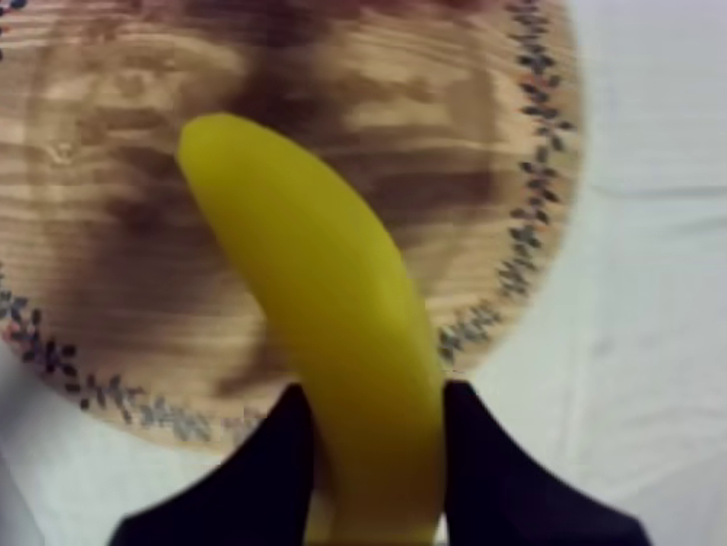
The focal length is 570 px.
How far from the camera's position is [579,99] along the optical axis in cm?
24.7

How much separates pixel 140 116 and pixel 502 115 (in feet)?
0.525

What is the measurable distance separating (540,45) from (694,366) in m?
0.246

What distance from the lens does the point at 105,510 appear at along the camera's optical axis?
274 millimetres

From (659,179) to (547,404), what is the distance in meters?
0.146

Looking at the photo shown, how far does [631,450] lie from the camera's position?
34.9 cm

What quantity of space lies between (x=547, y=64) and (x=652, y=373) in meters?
0.212

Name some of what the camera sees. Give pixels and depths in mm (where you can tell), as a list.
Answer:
- banana (330, 320)
- wooden board (70, 189): 218 mm

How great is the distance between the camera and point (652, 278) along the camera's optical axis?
0.996 ft

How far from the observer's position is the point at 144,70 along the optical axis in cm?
21.1

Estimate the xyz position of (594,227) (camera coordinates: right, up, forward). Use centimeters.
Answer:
(12.3, 2.5, 28.3)

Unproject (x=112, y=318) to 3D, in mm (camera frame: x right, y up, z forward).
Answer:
(-114, -20, 237)

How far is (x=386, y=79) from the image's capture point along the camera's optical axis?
23.4cm

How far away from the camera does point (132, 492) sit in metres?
0.274

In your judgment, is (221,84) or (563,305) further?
(563,305)

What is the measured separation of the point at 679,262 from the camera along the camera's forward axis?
304 mm

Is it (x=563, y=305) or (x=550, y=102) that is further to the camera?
(x=563, y=305)

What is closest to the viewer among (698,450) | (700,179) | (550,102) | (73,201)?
(73,201)
